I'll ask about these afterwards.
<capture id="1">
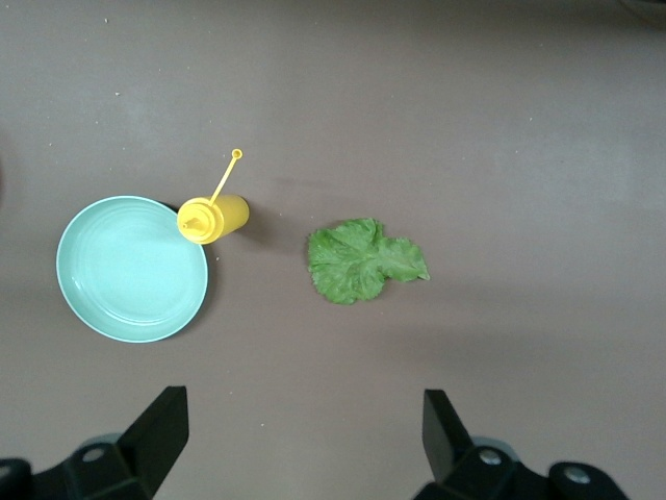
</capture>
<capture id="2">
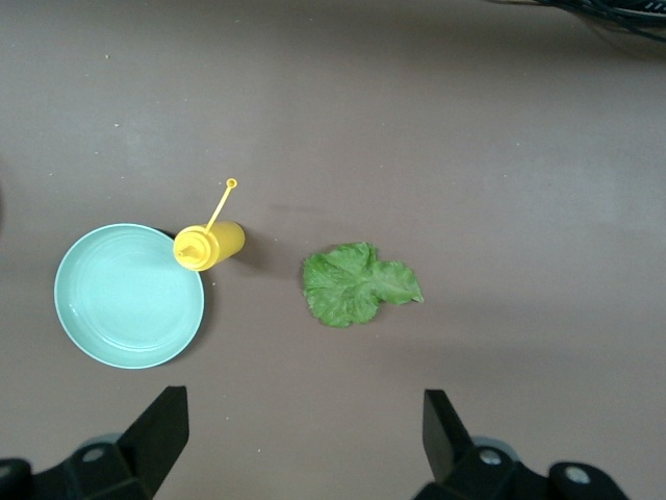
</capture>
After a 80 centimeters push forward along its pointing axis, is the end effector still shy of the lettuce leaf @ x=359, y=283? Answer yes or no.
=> no
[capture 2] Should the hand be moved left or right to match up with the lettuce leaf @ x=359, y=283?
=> right
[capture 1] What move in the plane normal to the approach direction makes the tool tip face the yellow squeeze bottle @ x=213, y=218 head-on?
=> 10.7 centimeters to the left, 6.5 centimeters up
